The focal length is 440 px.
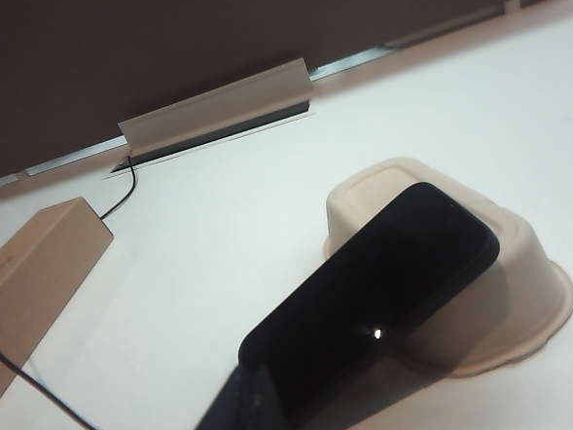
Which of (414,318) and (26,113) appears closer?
(414,318)

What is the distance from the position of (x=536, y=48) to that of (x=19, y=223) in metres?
0.821

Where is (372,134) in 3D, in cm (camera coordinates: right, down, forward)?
(10.3, -9.6, 52.9)

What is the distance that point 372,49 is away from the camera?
2.516 ft

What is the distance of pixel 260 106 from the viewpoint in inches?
30.61

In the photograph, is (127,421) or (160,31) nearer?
(127,421)

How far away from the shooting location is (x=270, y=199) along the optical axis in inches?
19.36

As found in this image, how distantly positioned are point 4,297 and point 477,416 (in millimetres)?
401

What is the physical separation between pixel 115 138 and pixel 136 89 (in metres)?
0.136

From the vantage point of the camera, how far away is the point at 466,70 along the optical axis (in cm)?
57.6

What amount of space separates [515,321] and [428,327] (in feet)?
0.148

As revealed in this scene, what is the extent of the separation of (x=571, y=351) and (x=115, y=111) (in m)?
0.845

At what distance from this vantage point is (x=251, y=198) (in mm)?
512

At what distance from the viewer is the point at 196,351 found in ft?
1.112

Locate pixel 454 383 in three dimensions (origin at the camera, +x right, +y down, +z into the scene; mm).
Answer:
(92, 92, 242)

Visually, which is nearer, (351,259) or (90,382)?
(351,259)

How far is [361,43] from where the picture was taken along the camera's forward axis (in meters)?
0.734

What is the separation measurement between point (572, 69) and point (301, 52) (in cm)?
41.6

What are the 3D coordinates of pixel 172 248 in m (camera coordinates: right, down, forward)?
(-0.124, 0.037, 0.487)

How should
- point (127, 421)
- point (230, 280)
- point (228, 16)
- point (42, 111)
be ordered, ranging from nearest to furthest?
1. point (127, 421)
2. point (230, 280)
3. point (228, 16)
4. point (42, 111)

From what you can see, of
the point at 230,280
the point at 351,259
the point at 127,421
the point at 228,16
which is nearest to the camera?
the point at 351,259

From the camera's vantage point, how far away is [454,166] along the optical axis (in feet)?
1.337

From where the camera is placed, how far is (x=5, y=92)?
872mm
